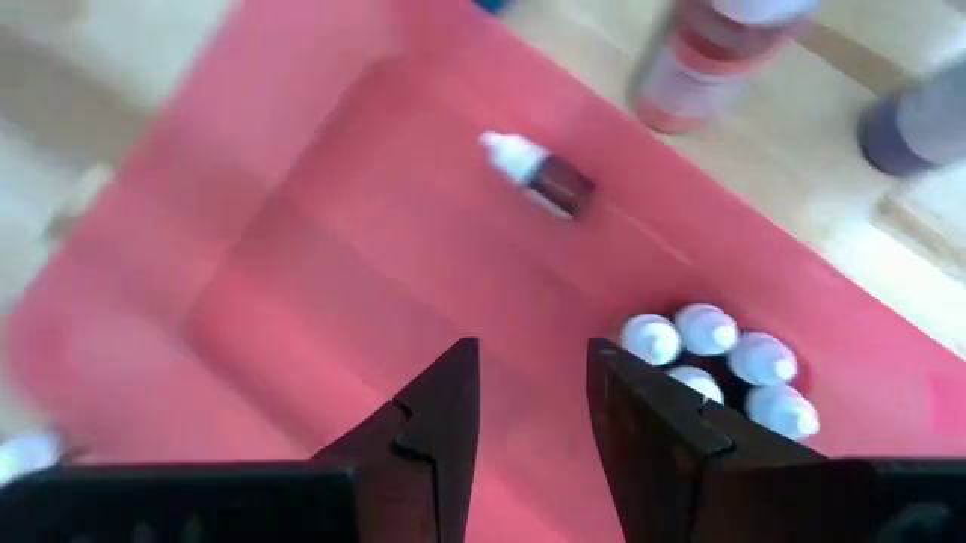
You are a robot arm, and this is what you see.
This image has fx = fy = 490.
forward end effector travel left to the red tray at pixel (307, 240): 11.3 centimeters
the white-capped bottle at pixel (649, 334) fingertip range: 7.0 centimeters
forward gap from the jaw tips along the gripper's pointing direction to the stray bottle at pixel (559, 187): 9.5 centimeters
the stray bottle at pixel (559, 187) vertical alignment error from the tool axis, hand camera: up: 2.0 centimeters
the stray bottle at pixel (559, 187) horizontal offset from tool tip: right: 1.5 centimeters
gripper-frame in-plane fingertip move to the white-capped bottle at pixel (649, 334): right: 4.2 centimeters and down: 2.1 centimeters
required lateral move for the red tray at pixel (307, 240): left
